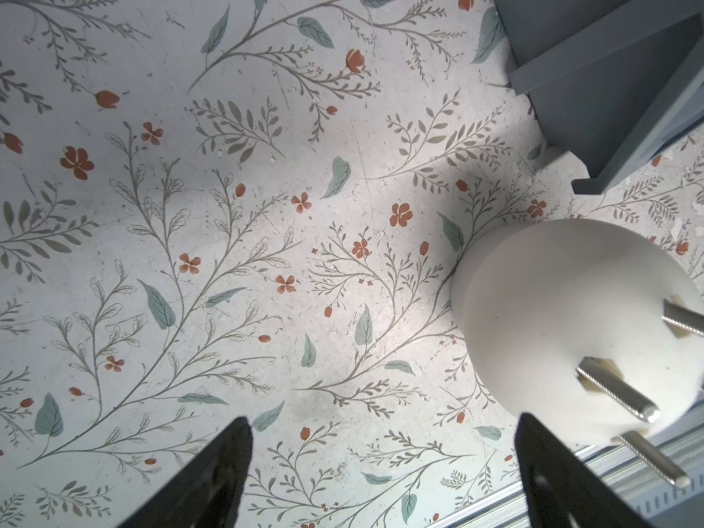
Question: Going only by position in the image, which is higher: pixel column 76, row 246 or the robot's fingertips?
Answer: In the image, pixel column 76, row 246 appears higher than the robot's fingertips.

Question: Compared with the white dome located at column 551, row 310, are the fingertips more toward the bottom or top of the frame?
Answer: The fingertips are closer to the bottom edge than the white dome located at column 551, row 310.

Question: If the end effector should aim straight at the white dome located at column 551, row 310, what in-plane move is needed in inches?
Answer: In the plane perpendicular to the gripper's axis, the tool must move to align with the white dome located at column 551, row 310 by 3.1 in right and 0.3 in up.

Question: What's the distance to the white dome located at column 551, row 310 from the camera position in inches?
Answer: The white dome located at column 551, row 310 has a depth from the camera of 5.3 in.

